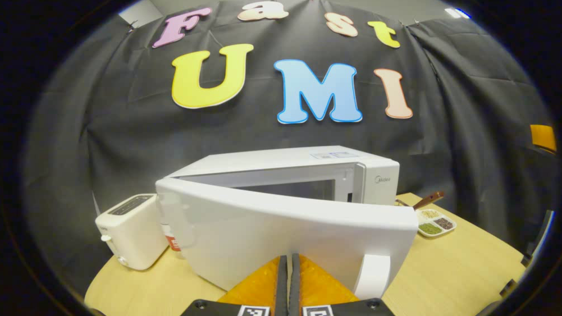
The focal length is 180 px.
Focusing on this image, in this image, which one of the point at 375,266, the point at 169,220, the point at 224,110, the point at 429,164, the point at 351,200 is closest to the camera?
the point at 375,266

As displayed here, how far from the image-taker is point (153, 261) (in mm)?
323

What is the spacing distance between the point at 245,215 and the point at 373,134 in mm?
725

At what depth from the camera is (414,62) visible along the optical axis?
731mm

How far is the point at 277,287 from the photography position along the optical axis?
0.082 metres

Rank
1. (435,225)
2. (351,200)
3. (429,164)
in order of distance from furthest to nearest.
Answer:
(429,164) > (435,225) > (351,200)

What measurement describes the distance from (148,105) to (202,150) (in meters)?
0.344

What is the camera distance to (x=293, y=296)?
0.231ft

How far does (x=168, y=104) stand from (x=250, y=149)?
40.1cm

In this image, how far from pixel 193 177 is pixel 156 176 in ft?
1.499

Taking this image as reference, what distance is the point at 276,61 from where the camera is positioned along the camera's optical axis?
2.120 ft

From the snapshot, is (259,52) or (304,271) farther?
(259,52)

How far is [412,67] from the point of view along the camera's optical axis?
72.8 centimetres

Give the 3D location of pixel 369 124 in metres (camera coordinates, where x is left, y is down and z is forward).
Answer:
(-0.379, -0.175, 0.704)

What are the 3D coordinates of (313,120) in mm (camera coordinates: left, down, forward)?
(-123, -169, 682)

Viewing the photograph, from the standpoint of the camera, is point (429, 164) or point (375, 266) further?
point (429, 164)

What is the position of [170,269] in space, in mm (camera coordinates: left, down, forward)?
(303, 322, 322)

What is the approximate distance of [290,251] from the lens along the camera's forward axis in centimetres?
13.8

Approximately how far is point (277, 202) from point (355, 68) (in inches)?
32.54

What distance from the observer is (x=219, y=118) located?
63.2cm

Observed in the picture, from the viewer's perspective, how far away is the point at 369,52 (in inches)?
27.35

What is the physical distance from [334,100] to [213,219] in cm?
68.5

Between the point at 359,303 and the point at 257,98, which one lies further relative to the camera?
the point at 257,98
